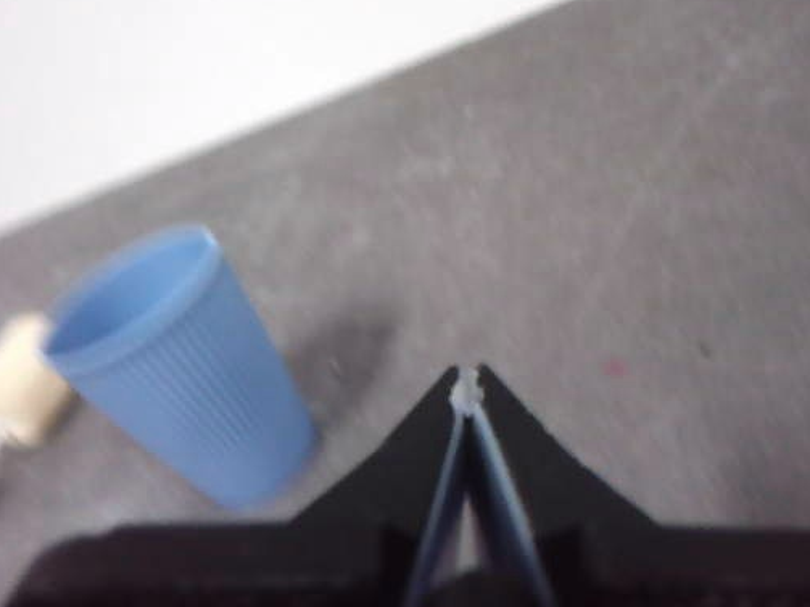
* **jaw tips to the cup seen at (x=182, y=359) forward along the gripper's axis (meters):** 0.132
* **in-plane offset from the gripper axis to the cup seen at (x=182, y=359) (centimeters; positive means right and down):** -11.0, 7.2
